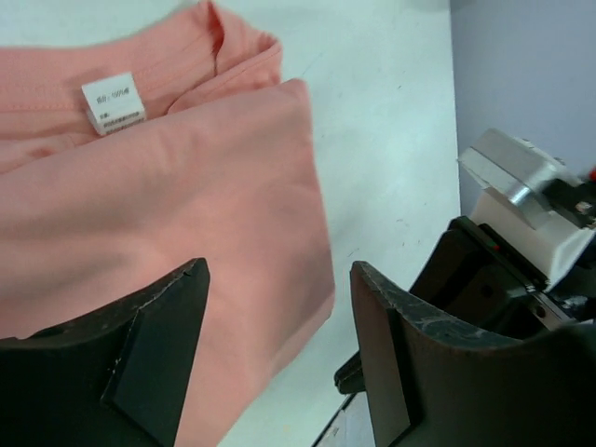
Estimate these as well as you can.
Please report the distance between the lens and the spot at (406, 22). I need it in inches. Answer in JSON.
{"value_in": 17}
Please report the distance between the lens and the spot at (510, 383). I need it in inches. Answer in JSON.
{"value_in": 2}
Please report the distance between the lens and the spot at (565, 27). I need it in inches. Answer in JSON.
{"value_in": 20}
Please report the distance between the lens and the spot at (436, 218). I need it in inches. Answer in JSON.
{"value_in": 22}
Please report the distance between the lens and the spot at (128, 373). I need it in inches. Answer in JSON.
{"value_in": 3}
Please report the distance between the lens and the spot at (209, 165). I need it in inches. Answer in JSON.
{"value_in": 8}
